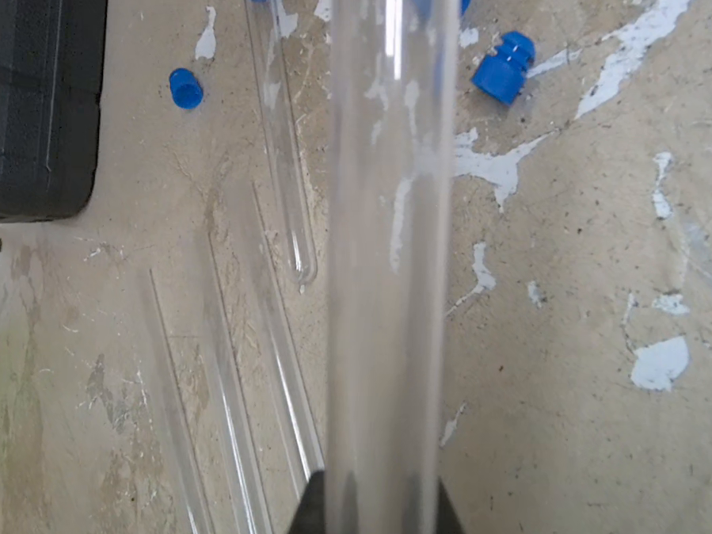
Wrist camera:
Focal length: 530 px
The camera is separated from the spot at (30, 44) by 14 in.
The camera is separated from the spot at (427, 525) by 3 in.
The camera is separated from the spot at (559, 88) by 7 in.
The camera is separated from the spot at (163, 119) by 13 in.
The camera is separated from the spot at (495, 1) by 7 in.
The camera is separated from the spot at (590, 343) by 6 in.
